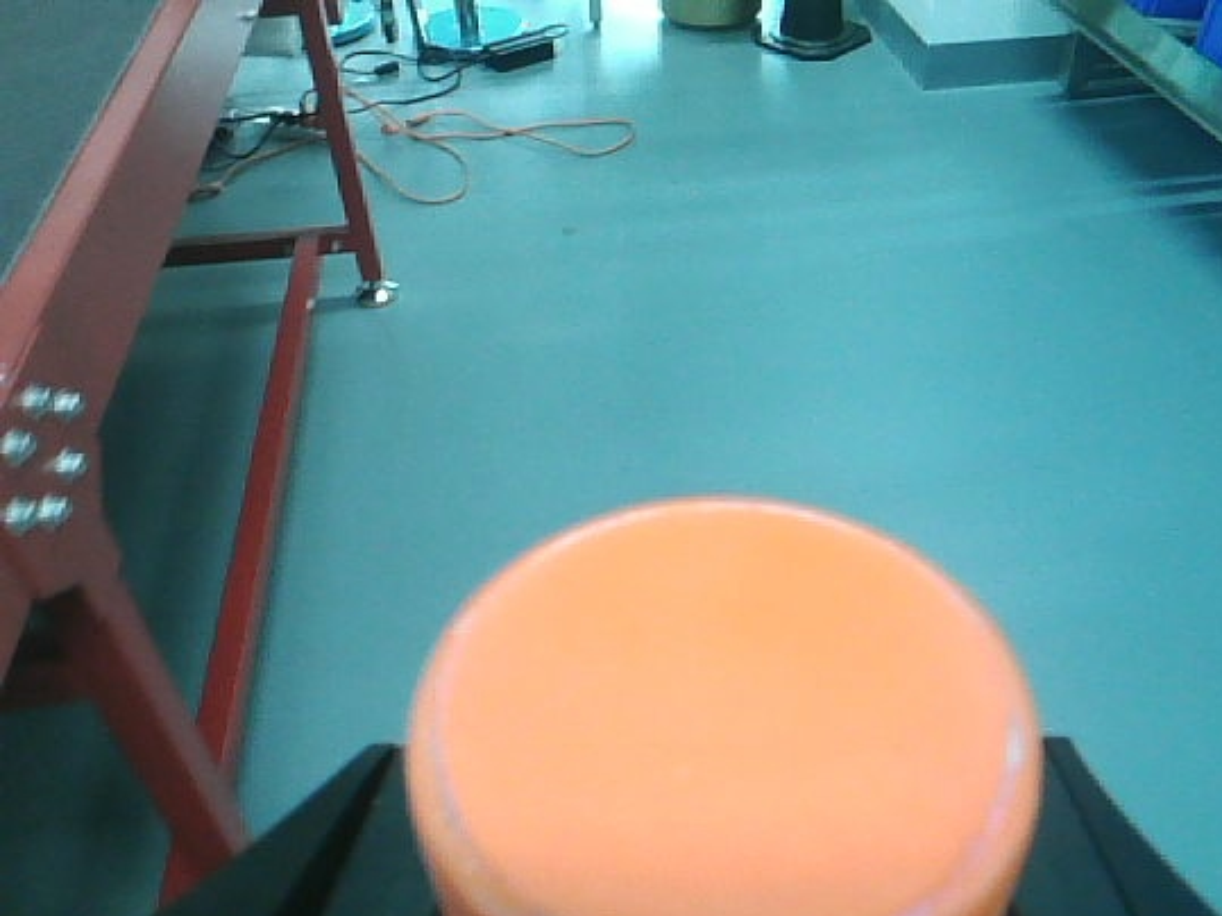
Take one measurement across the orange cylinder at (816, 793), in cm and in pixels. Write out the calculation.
Real size: about 4.8 cm
Edges: (411, 793), (1039, 793)
Size in pixels = 1039 - 411 = 628 px
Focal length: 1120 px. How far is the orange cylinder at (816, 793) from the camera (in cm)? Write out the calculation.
Depth = focal length * real size / size in pixels = 1120 * 4.8 / 628 = 8.6 cm
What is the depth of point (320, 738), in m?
1.367
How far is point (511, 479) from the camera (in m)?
1.713
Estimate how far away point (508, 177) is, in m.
2.430
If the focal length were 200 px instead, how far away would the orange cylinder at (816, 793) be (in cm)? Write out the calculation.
Depth = focal length * real size / size in pixels = 200 * 4.8 / 628 = 1.5 cm
